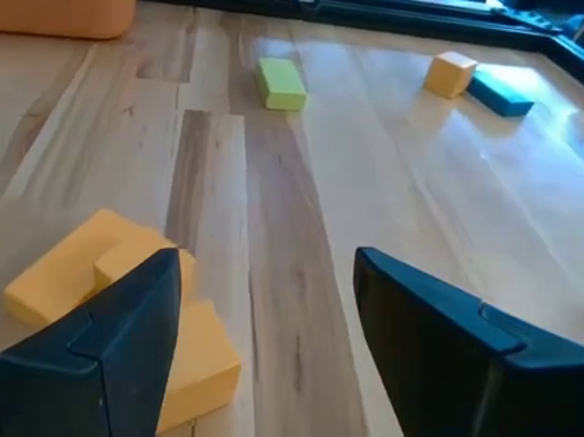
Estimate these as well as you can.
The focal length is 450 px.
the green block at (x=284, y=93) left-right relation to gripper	right
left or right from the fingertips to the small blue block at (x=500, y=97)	right
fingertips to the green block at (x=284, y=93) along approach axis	25 cm
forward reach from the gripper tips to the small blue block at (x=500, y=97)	30 cm
